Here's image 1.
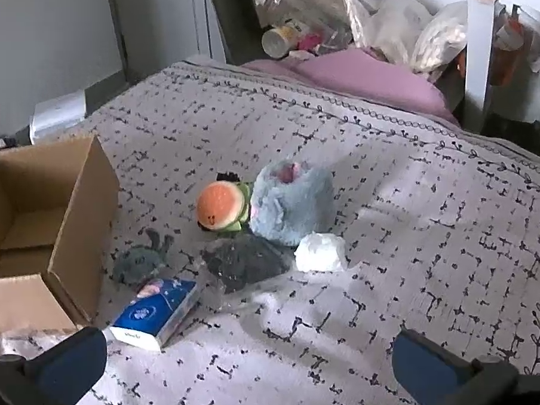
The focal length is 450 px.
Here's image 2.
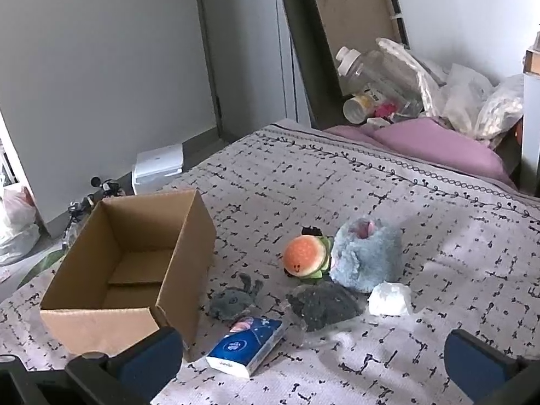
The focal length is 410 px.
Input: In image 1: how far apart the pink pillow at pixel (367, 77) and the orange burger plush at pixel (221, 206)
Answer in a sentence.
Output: Between the pink pillow at pixel (367, 77) and the orange burger plush at pixel (221, 206), the distance is 0.41 meters.
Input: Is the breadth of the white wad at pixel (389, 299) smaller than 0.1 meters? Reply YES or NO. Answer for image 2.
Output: YES
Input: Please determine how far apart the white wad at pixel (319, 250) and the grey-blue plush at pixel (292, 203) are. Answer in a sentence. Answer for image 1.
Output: Measured point to point, the white wad at pixel (319, 250) and the grey-blue plush at pixel (292, 203) are 0.05 meters apart.
